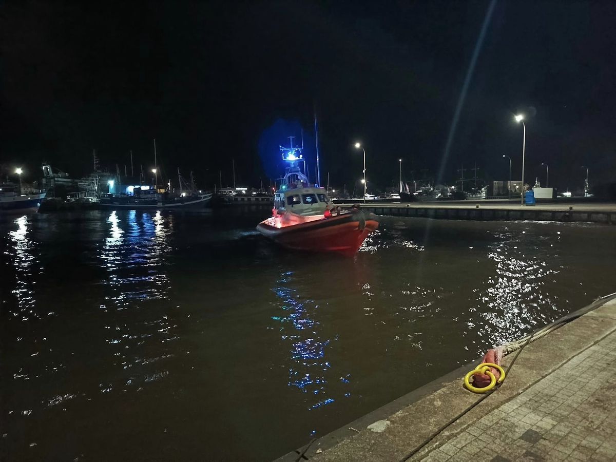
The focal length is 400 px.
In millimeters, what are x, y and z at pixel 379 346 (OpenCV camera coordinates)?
(1200, 1941, 6645)

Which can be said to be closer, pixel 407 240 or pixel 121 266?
pixel 121 266

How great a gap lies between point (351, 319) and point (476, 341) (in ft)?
8.06

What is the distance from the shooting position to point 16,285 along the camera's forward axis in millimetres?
12398

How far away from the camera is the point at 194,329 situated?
308 inches

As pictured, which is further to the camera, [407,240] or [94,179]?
[94,179]

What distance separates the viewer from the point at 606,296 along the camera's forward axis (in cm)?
755

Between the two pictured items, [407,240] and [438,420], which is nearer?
[438,420]

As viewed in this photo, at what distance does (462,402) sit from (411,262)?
11548mm

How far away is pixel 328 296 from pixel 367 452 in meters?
7.18

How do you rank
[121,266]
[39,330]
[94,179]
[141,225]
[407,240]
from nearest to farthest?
[39,330] → [121,266] → [407,240] → [141,225] → [94,179]

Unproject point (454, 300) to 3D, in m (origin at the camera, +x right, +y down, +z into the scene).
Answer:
(3.45, 1.64, 9.34)

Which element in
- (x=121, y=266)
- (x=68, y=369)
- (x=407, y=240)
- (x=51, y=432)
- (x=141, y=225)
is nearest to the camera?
(x=51, y=432)

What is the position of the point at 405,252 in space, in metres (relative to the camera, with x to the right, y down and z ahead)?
(4.31, 0.94, 17.45)

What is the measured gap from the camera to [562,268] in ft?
41.3

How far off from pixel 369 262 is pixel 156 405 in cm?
1099

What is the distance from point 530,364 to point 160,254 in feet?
56.0

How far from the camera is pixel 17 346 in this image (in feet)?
23.7

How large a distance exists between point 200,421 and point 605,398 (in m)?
4.13

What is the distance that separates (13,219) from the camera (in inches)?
1870

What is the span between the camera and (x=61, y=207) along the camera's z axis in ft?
210

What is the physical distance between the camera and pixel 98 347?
7070 mm

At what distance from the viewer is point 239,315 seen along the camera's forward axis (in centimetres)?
870
